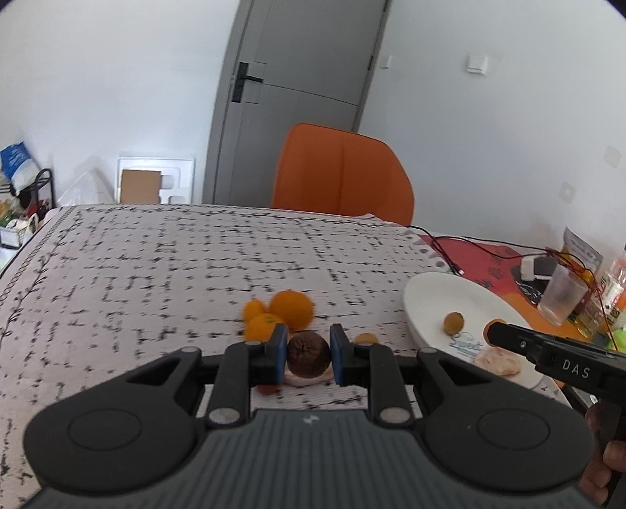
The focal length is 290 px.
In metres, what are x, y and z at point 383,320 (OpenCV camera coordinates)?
(0.083, 0.067, 0.318)

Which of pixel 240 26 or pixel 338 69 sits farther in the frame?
pixel 338 69

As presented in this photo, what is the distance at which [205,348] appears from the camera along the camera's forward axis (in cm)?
22.8

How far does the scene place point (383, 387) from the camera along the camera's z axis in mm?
72

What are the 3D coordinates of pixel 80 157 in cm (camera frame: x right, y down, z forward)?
(-132.6, -60.0, 120.8)

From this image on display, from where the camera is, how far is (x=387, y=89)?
140.2 centimetres

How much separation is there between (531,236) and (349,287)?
30.05 inches

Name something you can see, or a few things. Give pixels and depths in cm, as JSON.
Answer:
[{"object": "brown fruit", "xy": [308, 353], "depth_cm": 12.7}]

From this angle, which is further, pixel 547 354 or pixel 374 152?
pixel 374 152

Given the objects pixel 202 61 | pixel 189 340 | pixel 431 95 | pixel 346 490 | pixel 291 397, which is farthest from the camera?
pixel 202 61

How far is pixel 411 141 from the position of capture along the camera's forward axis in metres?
1.268

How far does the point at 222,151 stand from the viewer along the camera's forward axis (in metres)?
1.513

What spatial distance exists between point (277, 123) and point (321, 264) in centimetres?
141.1

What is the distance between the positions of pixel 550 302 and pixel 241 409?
23.67 inches

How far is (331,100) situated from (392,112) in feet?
1.282

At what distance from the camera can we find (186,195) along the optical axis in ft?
5.104

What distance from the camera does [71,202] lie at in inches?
44.21

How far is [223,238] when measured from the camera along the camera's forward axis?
387 mm
